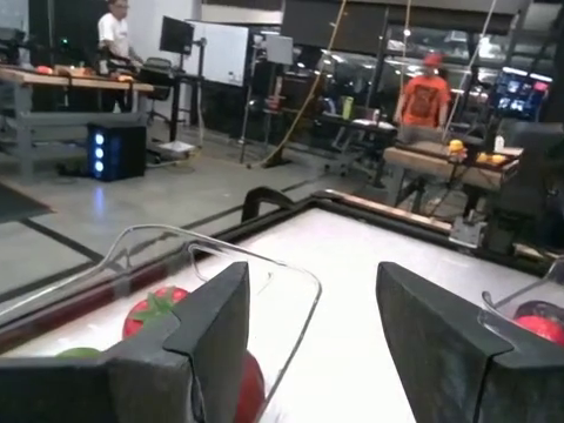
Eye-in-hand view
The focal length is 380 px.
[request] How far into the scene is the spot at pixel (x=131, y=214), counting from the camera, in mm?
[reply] 2573
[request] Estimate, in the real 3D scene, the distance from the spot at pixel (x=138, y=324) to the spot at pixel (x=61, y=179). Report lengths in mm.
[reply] 3172
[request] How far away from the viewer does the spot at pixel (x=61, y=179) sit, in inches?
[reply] 117.6
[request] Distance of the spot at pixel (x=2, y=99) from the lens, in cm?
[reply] 258.2
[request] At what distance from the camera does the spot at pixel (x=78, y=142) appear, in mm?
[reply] 3105
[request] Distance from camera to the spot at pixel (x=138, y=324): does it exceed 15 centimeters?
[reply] yes
